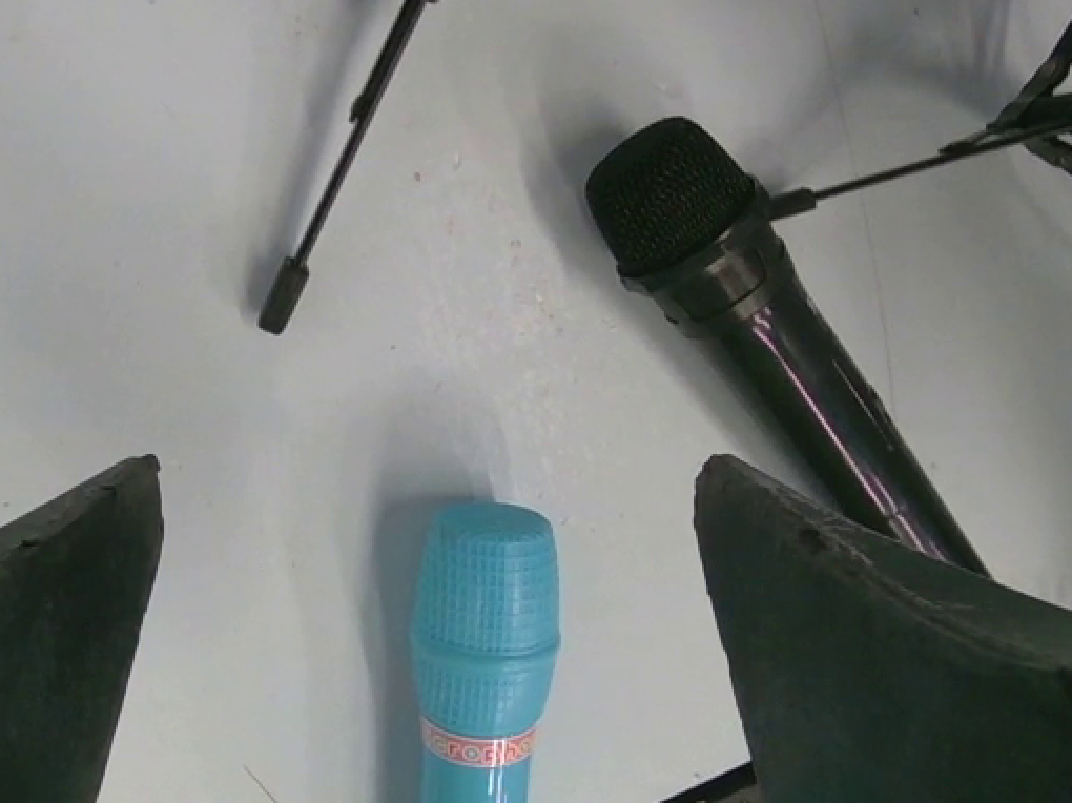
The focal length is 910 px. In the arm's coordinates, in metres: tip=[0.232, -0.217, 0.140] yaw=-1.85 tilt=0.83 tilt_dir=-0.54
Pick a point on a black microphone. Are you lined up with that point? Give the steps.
Black microphone: pixel (682, 209)
Spot straight below the gripper: (314, 399)
Error right in the picture ~ 0.099 m
Error up in the picture ~ 0.055 m
Picture right, in the arm's axes = (cos(yaw), sin(yaw)) = (cos(-1.85), sin(-1.85)) = (-0.276, -0.961)
Picture up, in the arm's axes = (-sin(yaw), cos(yaw)) = (0.961, -0.276)
Move = error right * picture right + error up * picture up = 0.099 * (-0.276, -0.961) + 0.055 * (0.961, -0.276) = (0.026, -0.110) m
New position = tip + move = (0.232, -0.217) + (0.026, -0.110) = (0.258, -0.327) m
Length of the move = sqrt(0.026**2 + (-0.110)**2) = 0.113 m
Lined up (within 0.02 m)? 0.113 >= 0.02, so no
